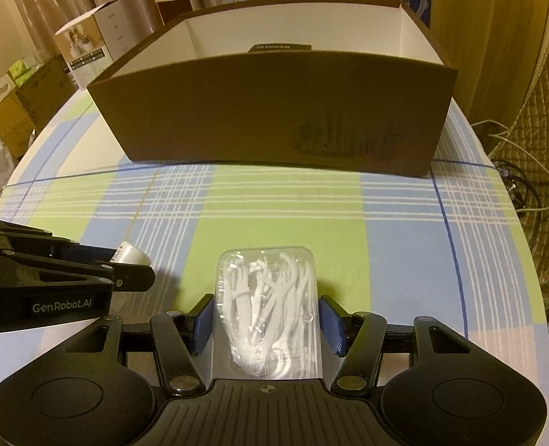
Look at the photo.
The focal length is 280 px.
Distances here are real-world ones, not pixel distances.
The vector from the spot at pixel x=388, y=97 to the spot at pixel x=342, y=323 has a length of 17.0 centimeters.
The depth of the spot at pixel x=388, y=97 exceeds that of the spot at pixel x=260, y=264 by 4.6 centimeters.
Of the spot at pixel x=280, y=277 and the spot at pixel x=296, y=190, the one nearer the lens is the spot at pixel x=280, y=277.
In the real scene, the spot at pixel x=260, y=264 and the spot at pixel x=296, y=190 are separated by 13.2 centimeters, point to point.
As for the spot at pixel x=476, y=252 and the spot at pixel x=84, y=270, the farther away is the spot at pixel x=476, y=252.
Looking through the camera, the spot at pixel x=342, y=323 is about 10.0 centimeters away.
